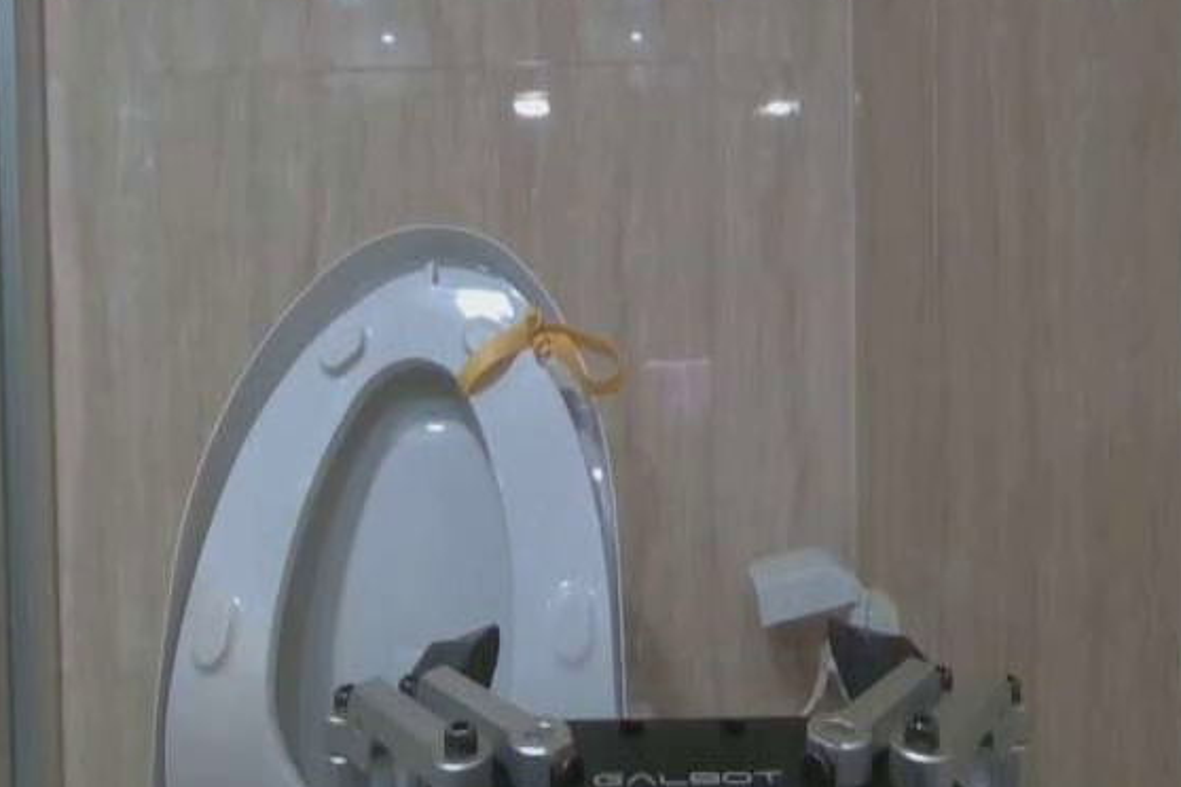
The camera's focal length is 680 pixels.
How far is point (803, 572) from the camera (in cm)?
79.9
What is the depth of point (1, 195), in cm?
86.9
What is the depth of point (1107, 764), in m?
0.41
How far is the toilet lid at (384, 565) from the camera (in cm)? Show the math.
True span ≈ 38.7 cm
Opposite edges: (172, 575), (616, 556)
Apparent span = sqrt((616 - 172)^2 + (575 - 556)^2) = 444 px
Distance = focal length * true span / apparent span = 680 * 38.7 / 444 = 59.3 cm
